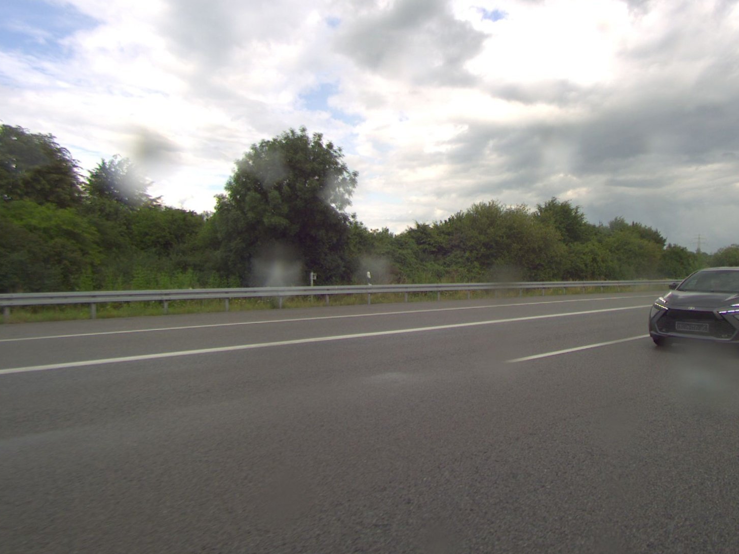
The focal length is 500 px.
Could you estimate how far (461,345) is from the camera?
9.39 m

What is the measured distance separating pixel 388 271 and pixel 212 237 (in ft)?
39.8

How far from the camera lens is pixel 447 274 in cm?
3877

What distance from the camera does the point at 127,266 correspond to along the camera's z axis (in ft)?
90.5

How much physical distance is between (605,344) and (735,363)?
2.26m

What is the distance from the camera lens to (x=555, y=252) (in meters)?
44.0

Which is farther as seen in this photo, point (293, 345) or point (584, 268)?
point (584, 268)

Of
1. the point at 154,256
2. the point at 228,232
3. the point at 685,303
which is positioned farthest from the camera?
the point at 154,256

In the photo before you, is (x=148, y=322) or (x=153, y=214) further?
(x=153, y=214)

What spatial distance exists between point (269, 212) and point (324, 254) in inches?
236

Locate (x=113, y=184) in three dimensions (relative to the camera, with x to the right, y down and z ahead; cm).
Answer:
(-2053, -722, 4173)

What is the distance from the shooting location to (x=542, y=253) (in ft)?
140

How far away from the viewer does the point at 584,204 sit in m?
54.4

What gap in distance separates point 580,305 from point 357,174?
14.0 meters

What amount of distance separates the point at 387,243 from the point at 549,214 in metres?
16.2

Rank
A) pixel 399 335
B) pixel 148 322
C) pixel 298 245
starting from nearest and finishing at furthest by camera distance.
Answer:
pixel 399 335 → pixel 148 322 → pixel 298 245

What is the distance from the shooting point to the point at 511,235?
42.1m

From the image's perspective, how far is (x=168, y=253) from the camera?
34.1 metres

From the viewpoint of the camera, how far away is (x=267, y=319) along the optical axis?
45.0 feet

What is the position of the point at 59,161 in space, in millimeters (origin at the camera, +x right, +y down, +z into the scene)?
(-19826, -7155, 33347)

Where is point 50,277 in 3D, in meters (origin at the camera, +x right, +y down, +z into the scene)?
(-14.88, 0.01, 24.50)

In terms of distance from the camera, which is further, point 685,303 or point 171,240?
point 171,240

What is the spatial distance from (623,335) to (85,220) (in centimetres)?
2856
